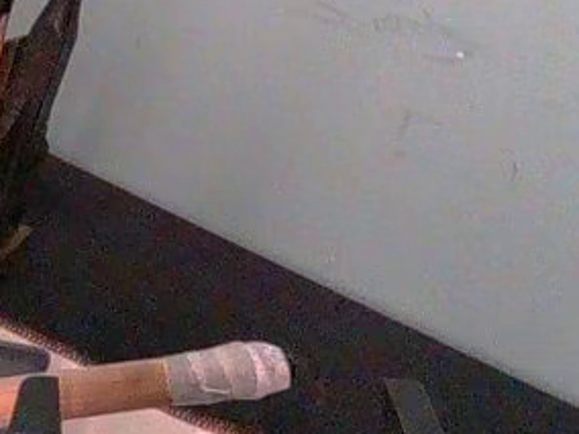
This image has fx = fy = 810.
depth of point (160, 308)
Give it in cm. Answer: 39.7 centimeters
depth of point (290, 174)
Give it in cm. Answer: 46.3 centimeters
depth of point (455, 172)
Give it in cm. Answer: 44.8 centimeters
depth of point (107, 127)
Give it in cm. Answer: 46.7 centimeters
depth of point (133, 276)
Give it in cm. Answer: 40.9 centimeters
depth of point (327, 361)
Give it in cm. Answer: 42.2 centimeters
